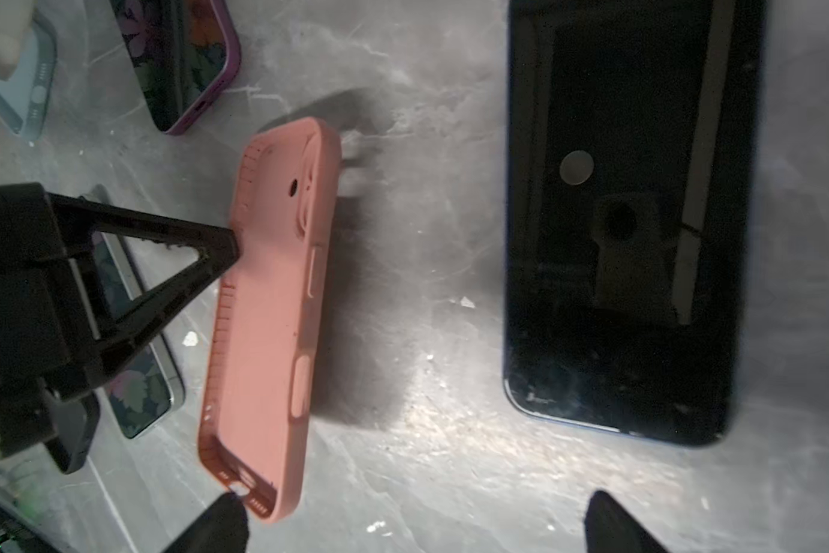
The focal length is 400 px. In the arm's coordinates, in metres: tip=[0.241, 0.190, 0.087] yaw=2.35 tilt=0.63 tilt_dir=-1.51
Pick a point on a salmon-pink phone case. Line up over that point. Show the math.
Salmon-pink phone case: at (258, 385)
Spot straight below the gripper: (498, 402)
Gap right in the image ≈ -0.095 m
Gap up in the image ≈ 0.004 m
Image right, in the arm's axes = (cos(yaw), sin(yaw)) = (cos(2.35), sin(2.35)) = (-0.703, 0.711)
Image up, in the arm's axes = (-sin(yaw), cos(yaw)) = (-0.711, -0.703)
Move = gap right × image right + gap up × image up = -0.095 × (-0.703, 0.711) + 0.004 × (-0.711, -0.703) = (0.064, -0.070) m
Target = tip + move = (0.241, 0.190) + (0.064, -0.070) = (0.305, 0.120) m
Distance to move = √(0.064² + (-0.070)²) = 0.095 m
Lined up to begin with (within 0.02 m)? 0.095 ≥ 0.02, so no
